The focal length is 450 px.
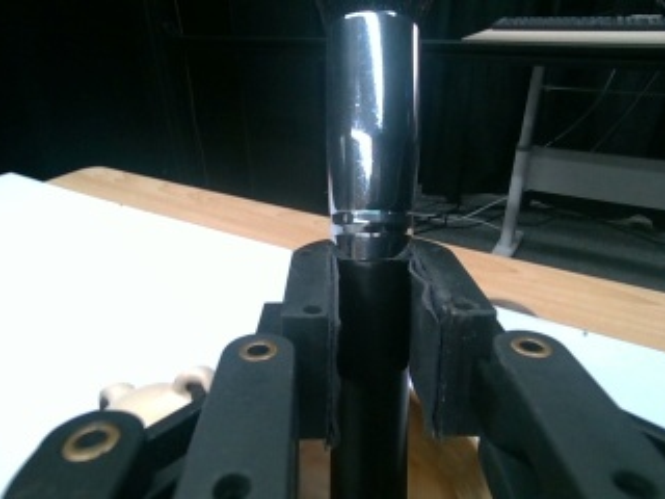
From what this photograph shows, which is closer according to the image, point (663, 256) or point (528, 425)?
point (528, 425)

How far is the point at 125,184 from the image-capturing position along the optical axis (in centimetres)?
53.7

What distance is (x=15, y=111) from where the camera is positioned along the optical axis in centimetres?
106.9

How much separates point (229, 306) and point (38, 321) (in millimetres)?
119

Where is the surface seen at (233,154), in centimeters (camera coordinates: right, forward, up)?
(-34.2, 156.5, 32.8)

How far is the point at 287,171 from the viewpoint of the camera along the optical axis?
1.591 metres

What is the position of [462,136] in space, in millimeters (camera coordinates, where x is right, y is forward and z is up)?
(517, 1799, 451)

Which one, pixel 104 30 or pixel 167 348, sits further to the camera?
pixel 104 30

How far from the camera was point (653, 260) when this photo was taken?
5.064 feet

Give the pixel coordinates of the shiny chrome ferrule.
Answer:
[368, 125]

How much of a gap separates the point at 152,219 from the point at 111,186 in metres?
0.171

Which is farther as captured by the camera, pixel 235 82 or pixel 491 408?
pixel 235 82

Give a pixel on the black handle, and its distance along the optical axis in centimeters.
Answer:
[368, 344], 9.1 centimeters

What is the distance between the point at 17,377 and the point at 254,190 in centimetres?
147.3

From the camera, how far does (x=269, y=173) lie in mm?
1626

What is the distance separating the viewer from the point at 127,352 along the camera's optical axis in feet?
0.828

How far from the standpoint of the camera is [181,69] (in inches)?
52.52

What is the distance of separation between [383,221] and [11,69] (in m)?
1.280

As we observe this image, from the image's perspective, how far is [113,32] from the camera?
1197 mm
